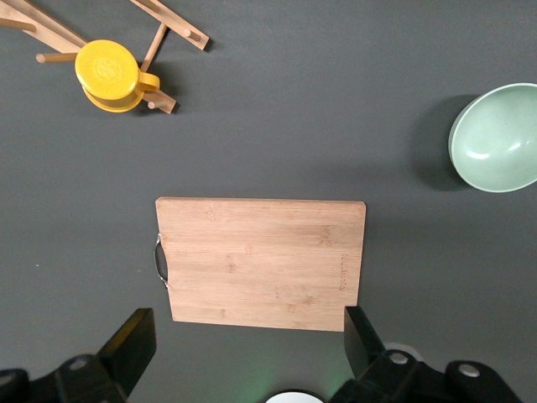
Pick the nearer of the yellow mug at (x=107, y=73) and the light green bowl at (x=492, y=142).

the yellow mug

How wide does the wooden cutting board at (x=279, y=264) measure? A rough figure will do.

about 324 mm

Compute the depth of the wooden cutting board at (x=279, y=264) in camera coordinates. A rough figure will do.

about 536 mm

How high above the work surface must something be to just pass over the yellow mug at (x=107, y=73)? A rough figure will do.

about 116 mm

